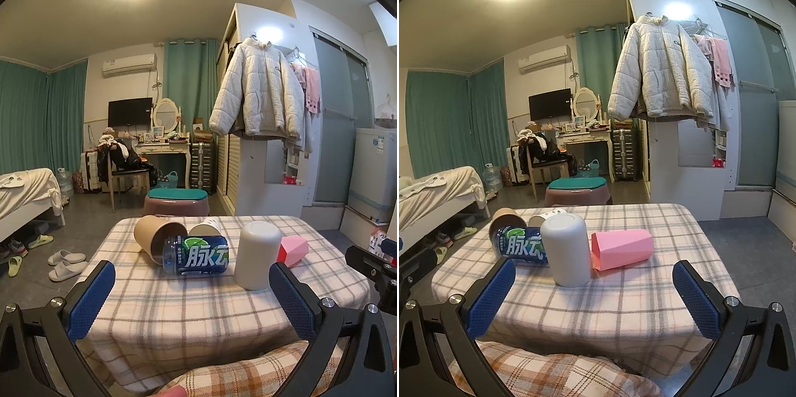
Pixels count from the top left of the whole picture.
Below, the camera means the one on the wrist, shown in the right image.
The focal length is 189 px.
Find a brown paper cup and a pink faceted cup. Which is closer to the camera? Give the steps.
Brown paper cup: pixel (505, 221), depth ≈ 36.3 cm
Pink faceted cup: pixel (621, 249), depth ≈ 28.1 cm
Compare the depths: 28.1 < 36.3
Closer to the camera: pink faceted cup
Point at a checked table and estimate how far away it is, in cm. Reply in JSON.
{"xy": [625, 302], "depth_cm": 23.9}
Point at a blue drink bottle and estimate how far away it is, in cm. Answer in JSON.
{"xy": [521, 249], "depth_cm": 30.9}
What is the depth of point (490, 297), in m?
0.072
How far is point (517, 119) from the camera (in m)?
2.847
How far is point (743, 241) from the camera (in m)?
1.024
